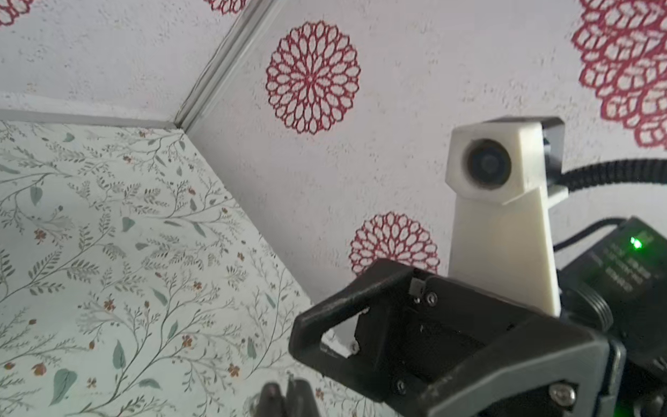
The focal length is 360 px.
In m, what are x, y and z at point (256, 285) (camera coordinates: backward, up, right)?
(-0.630, -0.127, -0.142)

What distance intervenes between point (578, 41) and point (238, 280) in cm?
62.2

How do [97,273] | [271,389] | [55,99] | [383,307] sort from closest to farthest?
1. [271,389]
2. [383,307]
3. [97,273]
4. [55,99]

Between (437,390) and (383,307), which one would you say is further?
(383,307)

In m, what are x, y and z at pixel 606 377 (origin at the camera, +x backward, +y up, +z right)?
(-0.152, -0.059, 0.101)

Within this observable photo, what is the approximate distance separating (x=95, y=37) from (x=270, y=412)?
64.5 centimetres

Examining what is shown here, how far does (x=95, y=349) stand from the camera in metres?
0.365

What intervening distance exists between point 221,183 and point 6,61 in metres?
0.400

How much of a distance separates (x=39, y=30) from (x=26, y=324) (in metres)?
0.382

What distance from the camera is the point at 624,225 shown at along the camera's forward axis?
0.224 m

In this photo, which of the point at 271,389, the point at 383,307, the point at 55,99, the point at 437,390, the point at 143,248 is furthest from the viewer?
the point at 55,99

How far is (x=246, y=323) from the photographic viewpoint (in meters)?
0.554

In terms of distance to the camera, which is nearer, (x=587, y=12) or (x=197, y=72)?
(x=587, y=12)

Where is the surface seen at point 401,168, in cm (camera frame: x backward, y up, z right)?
(-69.1, 7.2, 11.9)

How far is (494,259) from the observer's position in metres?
0.180

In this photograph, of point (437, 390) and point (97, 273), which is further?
point (97, 273)

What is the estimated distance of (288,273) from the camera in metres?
0.725

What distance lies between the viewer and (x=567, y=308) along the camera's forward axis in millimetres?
218

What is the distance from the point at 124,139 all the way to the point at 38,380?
1.359 feet

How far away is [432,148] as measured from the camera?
2.181 feet

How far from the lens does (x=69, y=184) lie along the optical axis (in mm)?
465

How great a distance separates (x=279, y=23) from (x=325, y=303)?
701mm

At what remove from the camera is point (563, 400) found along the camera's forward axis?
5.41 inches
